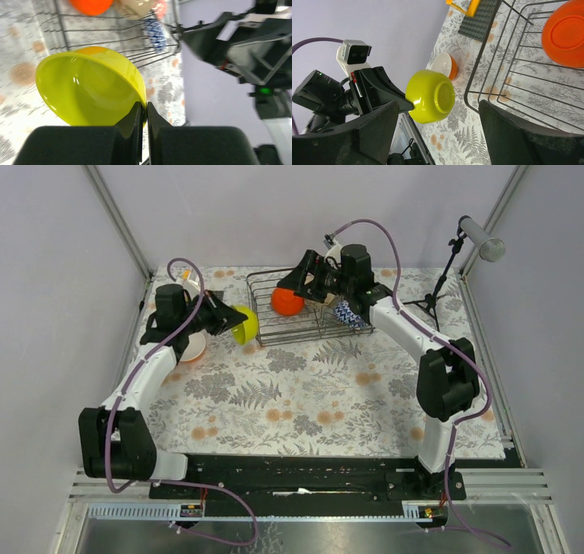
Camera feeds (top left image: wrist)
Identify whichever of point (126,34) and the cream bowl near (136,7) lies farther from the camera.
point (126,34)
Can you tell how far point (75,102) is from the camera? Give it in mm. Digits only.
171
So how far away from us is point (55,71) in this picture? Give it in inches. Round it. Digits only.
6
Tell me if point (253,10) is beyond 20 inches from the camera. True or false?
false
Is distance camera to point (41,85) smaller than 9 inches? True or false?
true
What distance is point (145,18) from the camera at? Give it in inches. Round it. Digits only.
17
